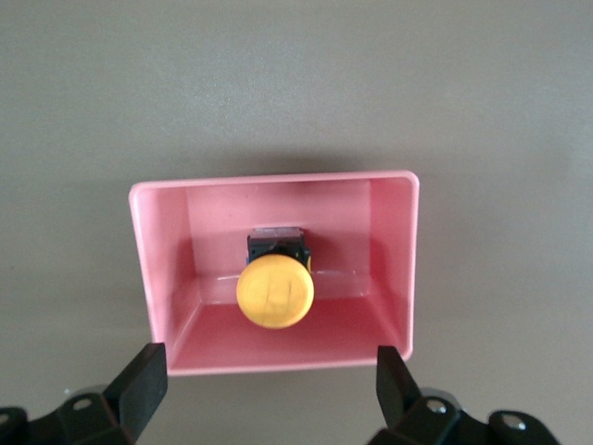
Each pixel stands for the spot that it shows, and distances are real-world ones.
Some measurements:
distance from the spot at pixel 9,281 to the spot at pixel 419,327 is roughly 31 cm
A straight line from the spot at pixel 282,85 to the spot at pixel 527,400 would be 32 cm long.
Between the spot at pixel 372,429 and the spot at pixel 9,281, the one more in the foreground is the spot at pixel 9,281.
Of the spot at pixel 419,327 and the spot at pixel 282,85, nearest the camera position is the spot at pixel 282,85.
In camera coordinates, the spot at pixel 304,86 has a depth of 24 cm.
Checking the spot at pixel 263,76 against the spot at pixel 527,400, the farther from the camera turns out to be the spot at pixel 527,400.
